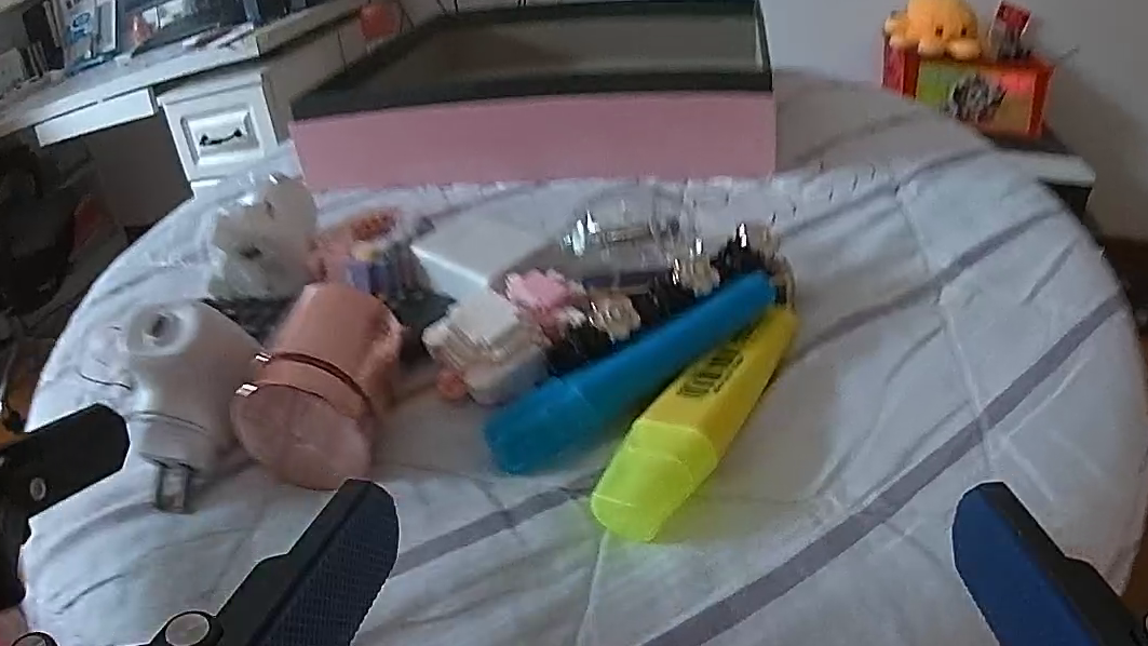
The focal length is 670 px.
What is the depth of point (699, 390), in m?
0.19
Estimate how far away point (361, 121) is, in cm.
33.3
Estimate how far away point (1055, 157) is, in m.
1.10
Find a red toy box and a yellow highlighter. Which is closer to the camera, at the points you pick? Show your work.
Red toy box: at (975, 91), depth ≈ 113.6 cm
Yellow highlighter: at (694, 421), depth ≈ 17.5 cm
Comparison: 17.5 < 113.6
Answer: yellow highlighter
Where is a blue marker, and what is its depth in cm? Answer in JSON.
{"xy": [631, 372], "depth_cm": 19.3}
